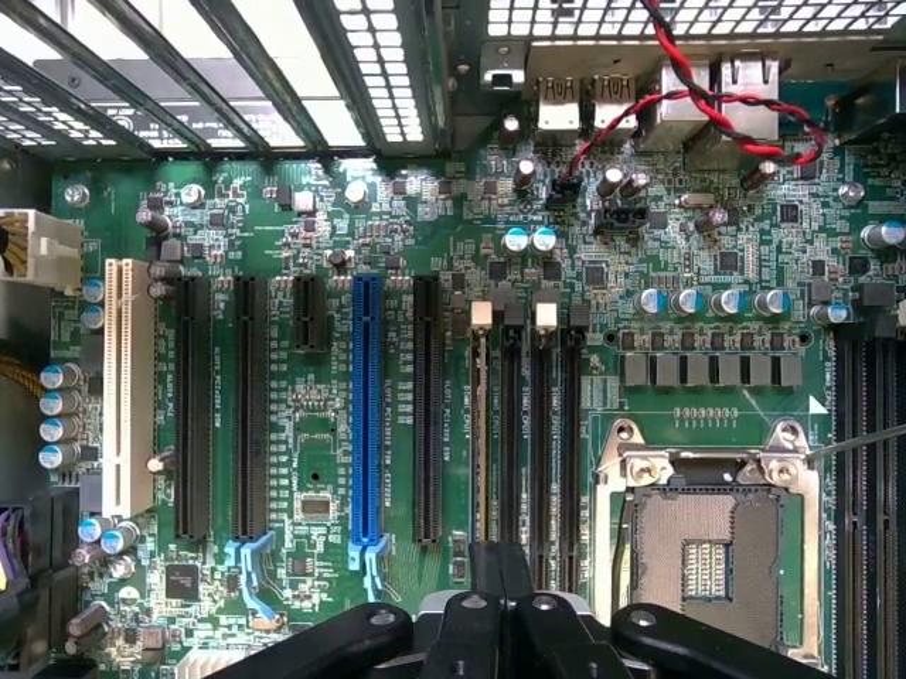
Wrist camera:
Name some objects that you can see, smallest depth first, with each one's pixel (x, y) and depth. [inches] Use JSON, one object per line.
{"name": "cylindrical capacitor", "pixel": [765, 171], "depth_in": 7.1}
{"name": "cylindrical capacitor", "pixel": [714, 218], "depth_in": 7.1}
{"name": "white plastic connector", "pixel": [54, 248], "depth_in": 7.1}
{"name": "cylindrical capacitor", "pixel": [612, 178], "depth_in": 7.1}
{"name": "cylindrical capacitor", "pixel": [892, 234], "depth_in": 7.2}
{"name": "cylindrical capacitor", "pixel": [835, 313], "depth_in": 7.2}
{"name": "cylindrical capacitor", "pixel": [769, 303], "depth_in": 7.2}
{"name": "cylindrical capacitor", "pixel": [726, 302], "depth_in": 7.2}
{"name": "cylindrical capacitor", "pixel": [685, 302], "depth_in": 7.2}
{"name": "cylindrical capacitor", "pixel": [515, 239], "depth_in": 7.3}
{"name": "black expansion slot", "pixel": [428, 313], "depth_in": 7.4}
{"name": "black expansion slot", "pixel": [249, 518], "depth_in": 7.4}
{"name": "cylindrical capacitor", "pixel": [58, 402], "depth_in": 7.4}
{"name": "cylindrical capacitor", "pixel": [54, 429], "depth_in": 7.4}
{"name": "cylindrical capacitor", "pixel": [89, 529], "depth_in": 7.4}
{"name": "cylindrical capacitor", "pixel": [58, 375], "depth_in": 7.4}
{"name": "cylindrical capacitor", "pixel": [123, 535], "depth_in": 7.4}
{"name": "black expansion slot", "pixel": [193, 376], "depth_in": 7.5}
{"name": "cylindrical capacitor", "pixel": [94, 614], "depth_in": 7.5}
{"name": "cylindrical capacitor", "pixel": [159, 224], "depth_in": 7.5}

